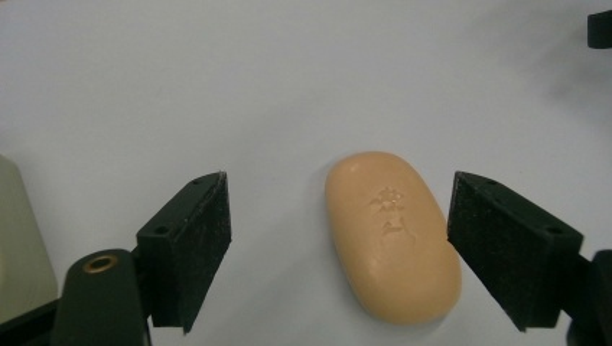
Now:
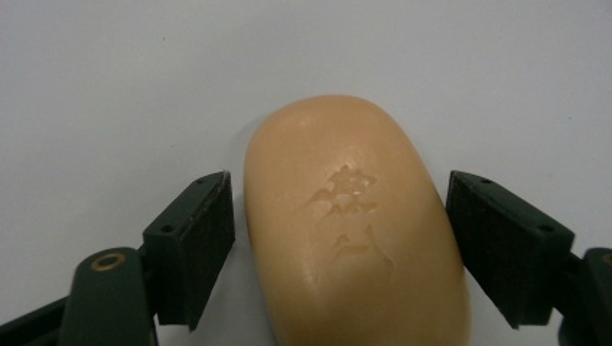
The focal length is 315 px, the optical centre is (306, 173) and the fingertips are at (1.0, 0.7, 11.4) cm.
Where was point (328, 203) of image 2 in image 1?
[378, 206]
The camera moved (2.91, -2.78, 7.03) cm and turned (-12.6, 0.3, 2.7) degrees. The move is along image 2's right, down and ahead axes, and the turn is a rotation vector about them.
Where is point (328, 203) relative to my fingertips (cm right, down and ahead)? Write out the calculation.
Same point in image 1: (378, 206)
Lens distortion: small
With the camera's turn undone = (378, 206) rotated by (12.6, -0.3, -2.7) degrees = (376, 133)
Shift in y = 133 - 203 = -70 px
Pixels from centre = 133 - 173 = -40 px
Depth = (focal length × move down - pixels from centre × move ahead) / shift = (315 × (-2.78) - (-40) × 7.03) / (-70) = (-875.7 - (-281.2)) / (-70) = -594.5 / (-70) = 8.5 cm
Right of the camera = (x - centre x) × depth / focal length = (328 - 306) × 8.5 / 315 = 0.6 cm
Down from the camera = (y - centre y) × depth / focal length = (203 - 173) × 8.5 / 315 = 0.8 cm
Offset = (right, down, depth) - fingertips = (0.6, 0.8, 8.5) - (1.0, 0.7, 11.4) = (-0.4, 0.1, -2.9) cm
Between the fingers? maybe
